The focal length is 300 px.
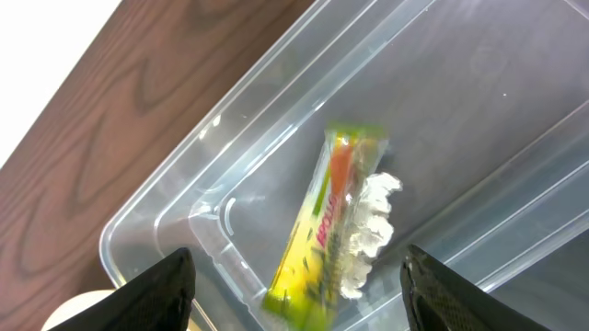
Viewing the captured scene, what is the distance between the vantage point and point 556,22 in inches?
7.46

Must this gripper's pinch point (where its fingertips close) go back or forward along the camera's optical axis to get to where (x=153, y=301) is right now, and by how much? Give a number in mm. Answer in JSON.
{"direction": "back", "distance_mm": 27}

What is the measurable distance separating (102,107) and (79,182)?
3.25 inches

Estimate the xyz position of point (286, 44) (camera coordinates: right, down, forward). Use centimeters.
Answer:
(-0.4, -9.3, 23.1)

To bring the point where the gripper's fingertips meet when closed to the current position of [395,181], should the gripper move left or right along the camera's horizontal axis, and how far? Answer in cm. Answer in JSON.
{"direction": "right", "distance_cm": 6.7}

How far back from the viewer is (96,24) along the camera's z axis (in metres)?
0.294

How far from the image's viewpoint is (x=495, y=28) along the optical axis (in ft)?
0.654

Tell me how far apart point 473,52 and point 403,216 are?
12.3 centimetres

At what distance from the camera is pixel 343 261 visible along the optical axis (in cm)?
18.7

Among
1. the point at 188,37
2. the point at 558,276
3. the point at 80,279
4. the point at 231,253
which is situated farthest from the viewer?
the point at 80,279

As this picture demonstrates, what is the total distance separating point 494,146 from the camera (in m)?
0.201

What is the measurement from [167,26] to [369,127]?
0.208m

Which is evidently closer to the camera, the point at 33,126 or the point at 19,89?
the point at 19,89

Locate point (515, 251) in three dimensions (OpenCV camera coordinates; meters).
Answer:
(0.150, 0.058, 0.197)

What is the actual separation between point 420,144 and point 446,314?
0.531 ft

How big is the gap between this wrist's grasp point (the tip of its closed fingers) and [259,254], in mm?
155

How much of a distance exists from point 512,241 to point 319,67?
17.9cm

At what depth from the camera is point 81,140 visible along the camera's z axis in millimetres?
307

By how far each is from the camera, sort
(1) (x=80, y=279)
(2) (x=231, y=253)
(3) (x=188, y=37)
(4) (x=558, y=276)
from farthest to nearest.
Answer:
(1) (x=80, y=279) > (3) (x=188, y=37) > (2) (x=231, y=253) > (4) (x=558, y=276)

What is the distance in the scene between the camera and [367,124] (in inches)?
8.81

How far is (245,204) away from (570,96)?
0.780 feet

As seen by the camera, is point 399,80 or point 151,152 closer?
point 399,80

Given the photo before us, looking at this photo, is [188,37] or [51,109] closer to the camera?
[188,37]

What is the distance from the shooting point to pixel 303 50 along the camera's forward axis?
0.223 metres

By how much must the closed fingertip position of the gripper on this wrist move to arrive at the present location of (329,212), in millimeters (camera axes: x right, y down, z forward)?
(23, -5, 85)

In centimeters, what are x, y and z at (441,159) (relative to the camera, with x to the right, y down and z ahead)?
(10.6, -0.3, 21.0)

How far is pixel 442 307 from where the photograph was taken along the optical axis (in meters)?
0.072
